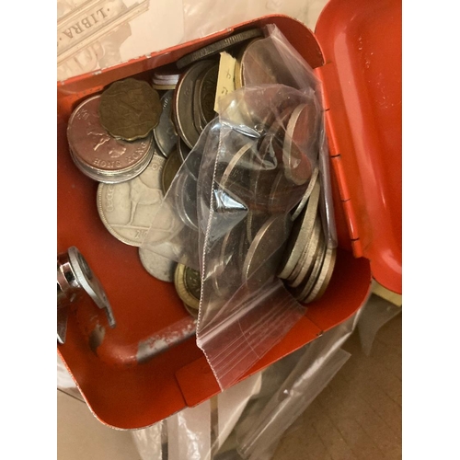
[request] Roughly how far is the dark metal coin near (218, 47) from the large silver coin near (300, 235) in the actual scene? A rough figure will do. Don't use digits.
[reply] seven centimetres
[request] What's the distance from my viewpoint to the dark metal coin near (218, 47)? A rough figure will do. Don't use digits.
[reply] twenty centimetres
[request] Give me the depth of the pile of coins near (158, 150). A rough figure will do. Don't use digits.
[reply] twenty-two centimetres
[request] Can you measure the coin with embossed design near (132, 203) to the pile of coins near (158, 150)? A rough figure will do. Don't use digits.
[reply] two centimetres
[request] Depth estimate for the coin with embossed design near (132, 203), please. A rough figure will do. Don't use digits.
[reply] twenty-two centimetres
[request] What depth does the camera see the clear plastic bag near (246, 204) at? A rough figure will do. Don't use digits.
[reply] nineteen centimetres
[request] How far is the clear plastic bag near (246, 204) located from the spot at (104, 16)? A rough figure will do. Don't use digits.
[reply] ten centimetres
